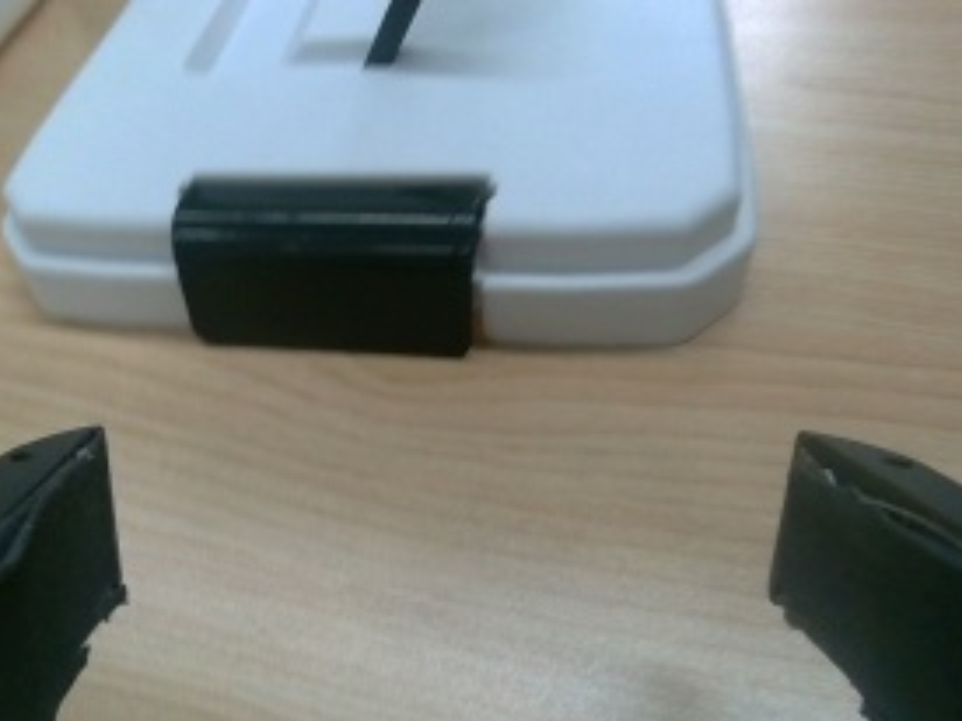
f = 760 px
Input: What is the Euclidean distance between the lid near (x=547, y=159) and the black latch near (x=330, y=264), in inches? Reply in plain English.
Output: Taking depth into account, the lid near (x=547, y=159) and the black latch near (x=330, y=264) are 2.1 inches apart.
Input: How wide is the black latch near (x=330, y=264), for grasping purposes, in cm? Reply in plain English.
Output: The black latch near (x=330, y=264) is roughly 3.8 centimetres across.
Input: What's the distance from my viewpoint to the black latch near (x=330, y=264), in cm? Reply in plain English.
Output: From the lens, the black latch near (x=330, y=264) is about 16.5 centimetres away.
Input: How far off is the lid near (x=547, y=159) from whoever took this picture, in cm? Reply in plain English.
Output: Looking through the camera, the lid near (x=547, y=159) is about 16.6 centimetres away.
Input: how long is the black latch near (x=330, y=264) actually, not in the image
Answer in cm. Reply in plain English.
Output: The maximum extent of the black latch near (x=330, y=264) is roughly 6.7 centimetres.
